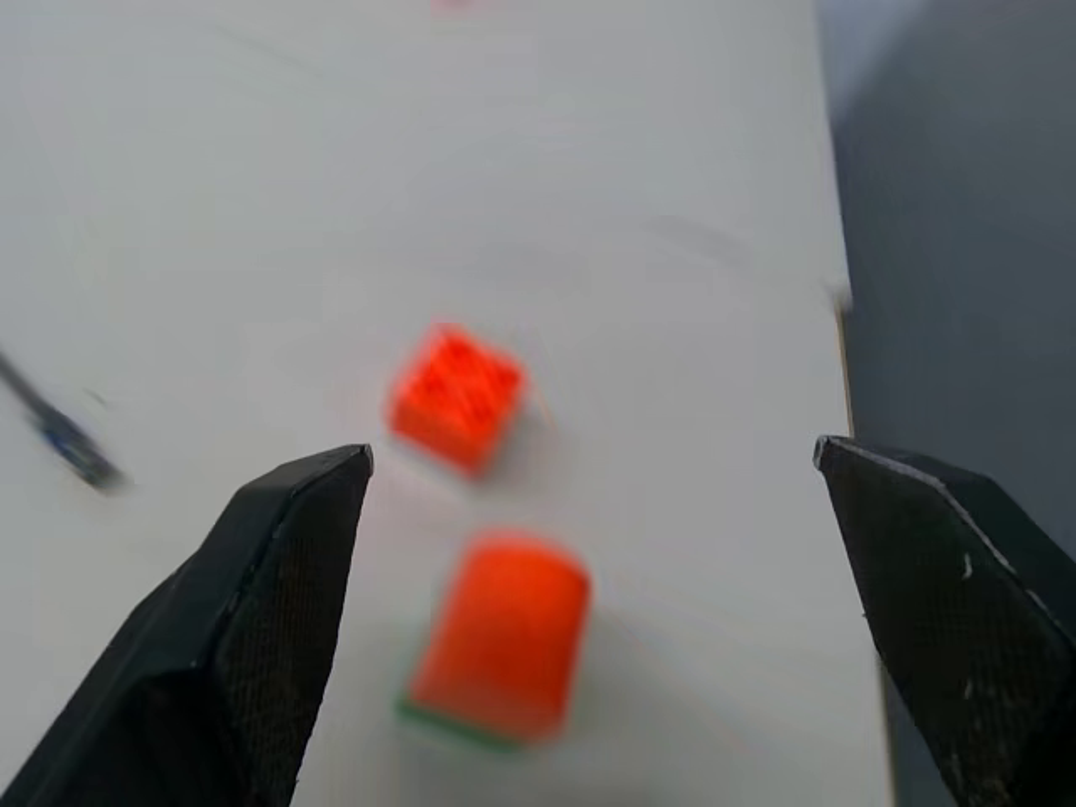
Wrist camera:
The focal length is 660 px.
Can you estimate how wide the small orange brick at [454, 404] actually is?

0.03 meters

